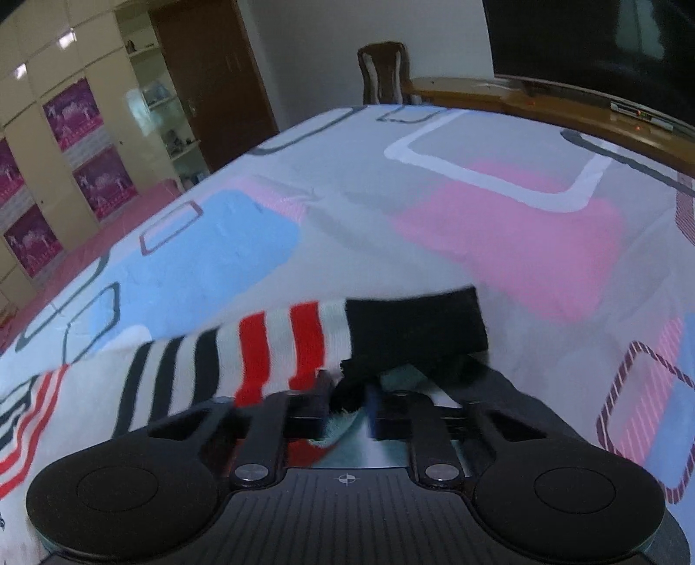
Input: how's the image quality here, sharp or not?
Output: Soft and slightly hazy
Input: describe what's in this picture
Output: A striped garment with a dark end lies on a patterned bedsheet in front of a black gripper, with a wooden chair, a dark screen and a door in the background.
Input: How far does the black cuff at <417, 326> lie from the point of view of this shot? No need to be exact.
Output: About 15 centimetres.
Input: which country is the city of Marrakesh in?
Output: Morocco
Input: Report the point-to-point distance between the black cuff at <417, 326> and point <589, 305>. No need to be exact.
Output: About 10 centimetres.
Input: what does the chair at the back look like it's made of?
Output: It looks like brown wood.
